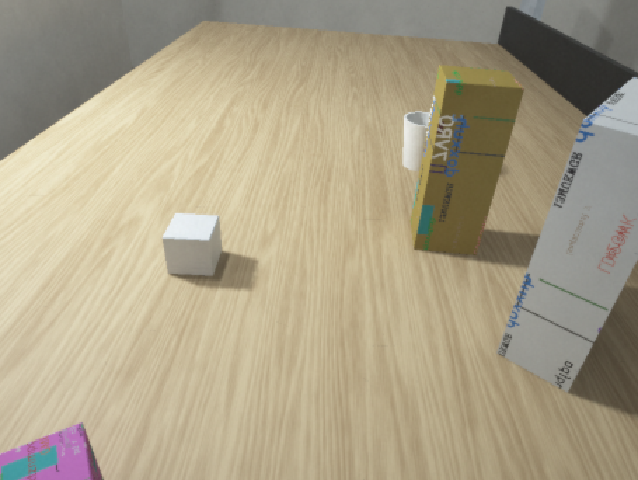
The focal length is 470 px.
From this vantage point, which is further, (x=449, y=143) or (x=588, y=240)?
(x=449, y=143)

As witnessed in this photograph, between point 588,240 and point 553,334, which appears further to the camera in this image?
point 553,334

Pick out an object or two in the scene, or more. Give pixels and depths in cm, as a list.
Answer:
- cube [192, 244]: 48.0 cm
- box [463, 156]: 48.7 cm

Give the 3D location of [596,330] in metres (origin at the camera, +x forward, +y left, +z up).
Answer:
(0.357, -0.215, -0.069)

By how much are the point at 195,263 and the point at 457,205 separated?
29.2cm

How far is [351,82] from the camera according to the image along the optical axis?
1.119m

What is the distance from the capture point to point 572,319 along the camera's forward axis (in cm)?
36.6

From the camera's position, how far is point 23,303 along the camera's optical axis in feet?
1.501

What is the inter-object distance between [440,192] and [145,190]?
0.394 metres

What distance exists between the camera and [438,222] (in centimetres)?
53.5

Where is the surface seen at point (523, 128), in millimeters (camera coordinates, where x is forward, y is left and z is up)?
(923, -412, 225)

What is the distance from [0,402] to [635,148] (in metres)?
0.486

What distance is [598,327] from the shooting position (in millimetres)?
355

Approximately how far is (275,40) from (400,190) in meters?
0.971

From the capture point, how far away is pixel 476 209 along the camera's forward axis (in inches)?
20.52

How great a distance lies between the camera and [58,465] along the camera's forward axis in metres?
0.259

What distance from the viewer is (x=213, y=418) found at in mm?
365
